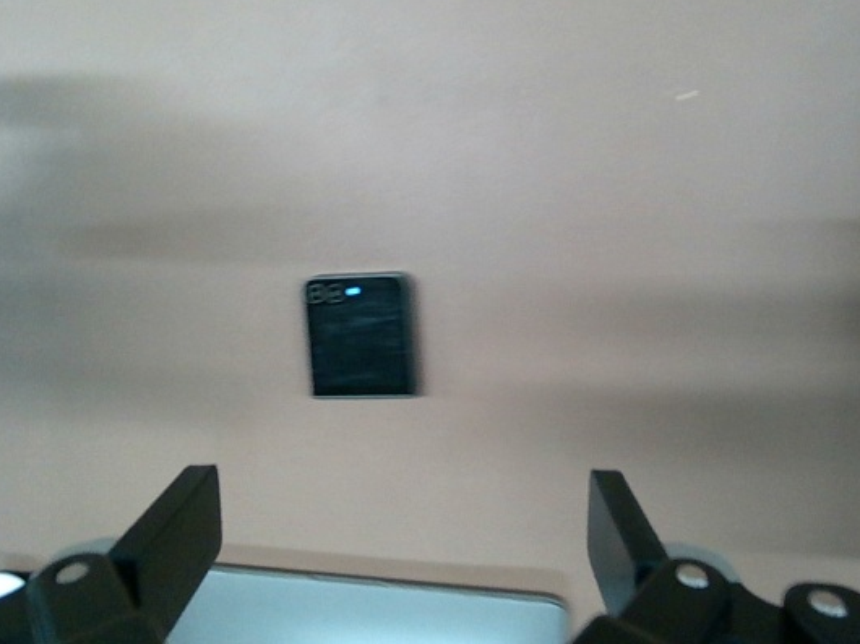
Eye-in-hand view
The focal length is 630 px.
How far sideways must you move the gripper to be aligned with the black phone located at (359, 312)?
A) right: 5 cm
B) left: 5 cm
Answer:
B
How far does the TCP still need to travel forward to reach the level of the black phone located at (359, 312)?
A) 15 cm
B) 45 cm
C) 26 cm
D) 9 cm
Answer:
C
